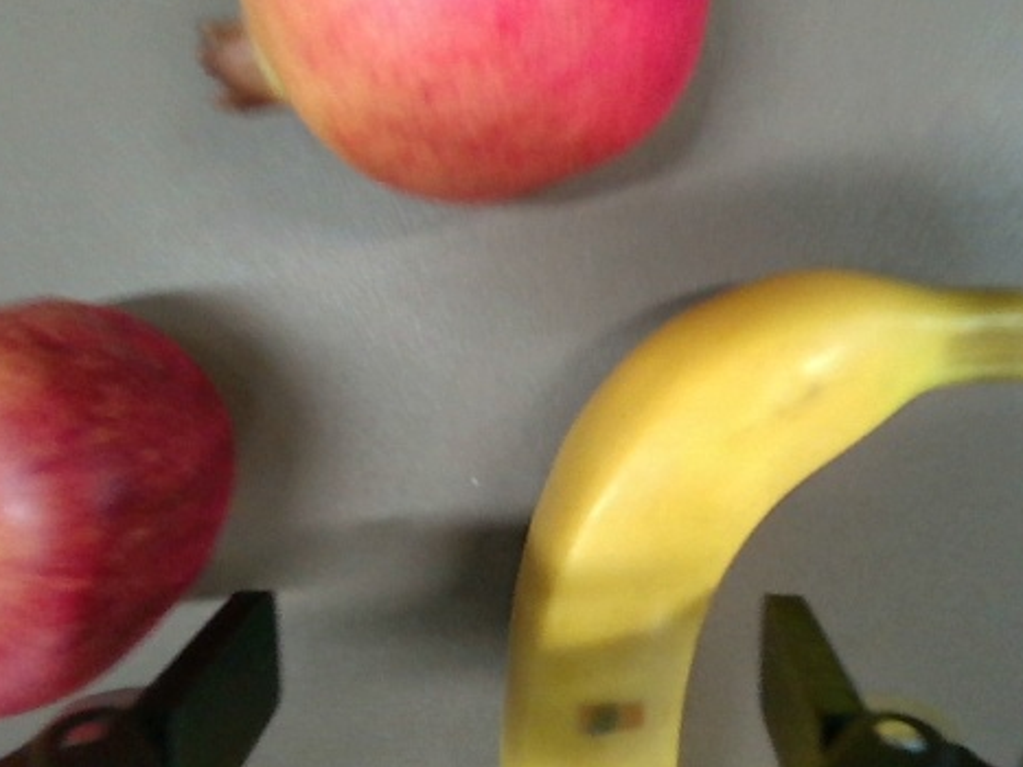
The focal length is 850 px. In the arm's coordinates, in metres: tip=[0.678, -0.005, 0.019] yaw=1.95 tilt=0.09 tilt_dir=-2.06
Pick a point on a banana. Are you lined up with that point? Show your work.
Banana: at (743, 434)
Going straight down, the gripper lands at: (518, 643)
Gap right in the picture ≈ 0.042 m
Gap up in the picture ≈ 0.043 m
Picture right, in the arm's axes = (cos(yaw), sin(yaw)) = (cos(1.95), sin(1.95)) = (-0.370, 0.929)
Picture up, in the arm's axes = (-sin(yaw), cos(yaw)) = (-0.929, -0.370)
Move = gap right × picture right + gap up × picture up = 0.042 × (-0.370, 0.929) + 0.043 × (-0.929, -0.370) = (-0.055, 0.023) m
Target = tip + move = (0.678, -0.005) + (-0.055, 0.023) = (0.623, 0.018) m
Distance to move = √((-0.055)² + 0.023²) = 0.060 m
Lined up (within 0.02 m)? 0.060 ≥ 0.02, so no
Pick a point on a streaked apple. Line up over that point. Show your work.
Streaked apple: at (18, 511)
Going straight down, the gripper lands at: (518, 643)
Gap right in the picture ≈ -0.069 m
Gap up in the picture ≈ 0.036 m
Picture right, in the arm's axes = (cos(yaw), sin(yaw)) = (cos(1.95), sin(1.95)) = (-0.370, 0.929)
Picture up, in the arm's axes = (-sin(yaw), cos(yaw)) = (-0.929, -0.370)
Move = gap right × picture right + gap up × picture up = -0.069 × (-0.370, 0.929) + 0.036 × (-0.929, -0.370) = (-0.008, -0.077) m
Target = tip + move = (0.678, -0.005) + (-0.008, -0.077) = (0.670, -0.082) m
Distance to move = √((-0.008)² + (-0.077)²) = 0.077 m
Lined up to begin with (within 0.02 m)? 0.077 ≥ 0.02, so no
